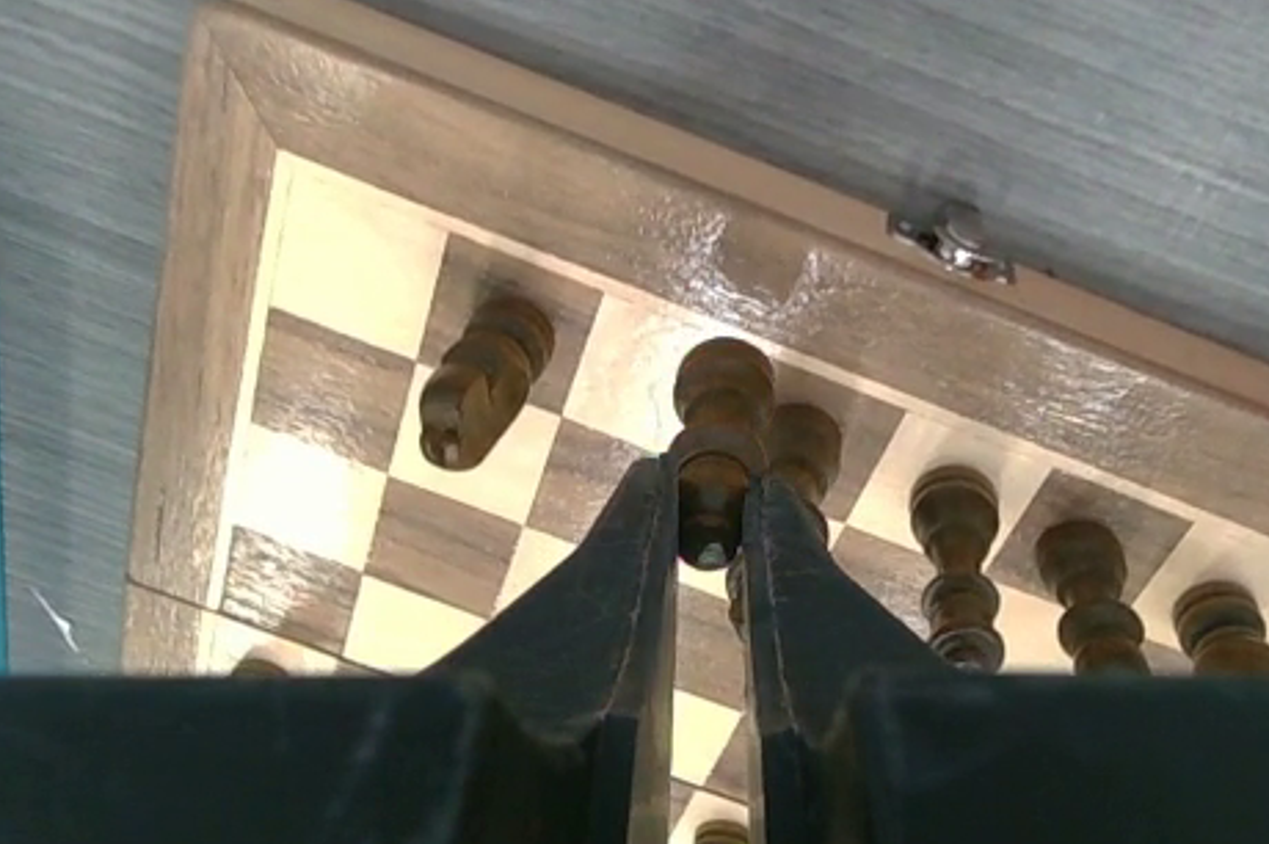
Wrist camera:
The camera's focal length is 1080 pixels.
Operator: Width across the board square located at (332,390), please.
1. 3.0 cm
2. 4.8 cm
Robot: 1.
